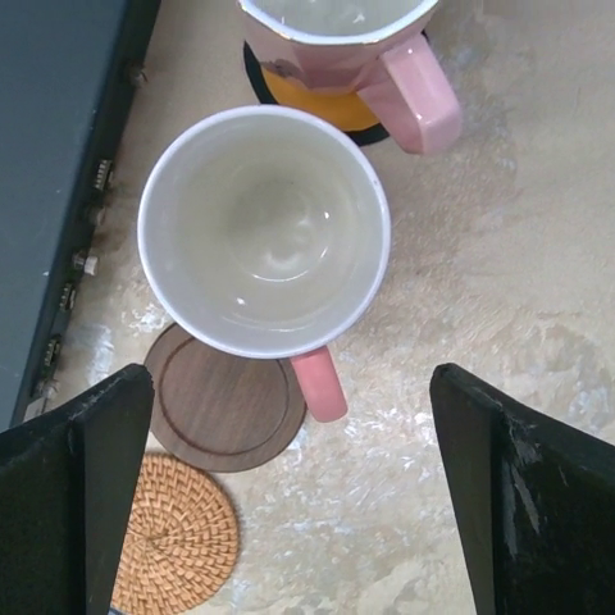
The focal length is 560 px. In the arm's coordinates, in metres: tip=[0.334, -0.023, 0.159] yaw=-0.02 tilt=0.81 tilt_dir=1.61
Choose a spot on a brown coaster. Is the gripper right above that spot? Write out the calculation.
Brown coaster: at (228, 415)
Where the gripper would land: (299, 351)
Error right in the picture ≈ -0.044 m
Error up in the picture ≈ -0.052 m
Picture right, in the arm's axes = (cos(yaw), sin(yaw)) = (cos(-0.02), sin(-0.02)) = (1.000, -0.020)
Picture up, in the arm's axes = (-sin(yaw), cos(yaw)) = (0.020, 1.000)
Move = error right · picture right + error up · picture up = -0.044 · (1.000, -0.020) + (-0.052) · (0.020, 1.000) = (-0.045, -0.051) m
Target = tip + move = (0.334, -0.023) + (-0.045, -0.051) = (0.289, -0.074) m
Distance to move = √((-0.045)² + (-0.051)²) = 0.068 m
Lined up (within 0.02 m)? 0.068 ≥ 0.02, so no
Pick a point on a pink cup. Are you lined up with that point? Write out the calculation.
Pink cup: at (262, 221)
Where the gripper would land: (299, 351)
Error right in the picture ≈ -0.024 m
Error up in the picture ≈ 0.051 m
Picture right, in the arm's axes = (cos(yaw), sin(yaw)) = (cos(-0.02), sin(-0.02)) = (1.000, -0.020)
Picture up, in the arm's axes = (-sin(yaw), cos(yaw)) = (0.020, 1.000)
Move = error right · picture right + error up · picture up = -0.024 · (1.000, -0.020) + 0.051 · (0.020, 1.000) = (-0.023, 0.051) m
Target = tip + move = (0.334, -0.023) + (-0.023, 0.051) = (0.311, 0.028) m
Distance to move = √((-0.023)² + 0.051²) = 0.056 m
Lined up (within 0.02 m)? 0.056 ≥ 0.02, so no
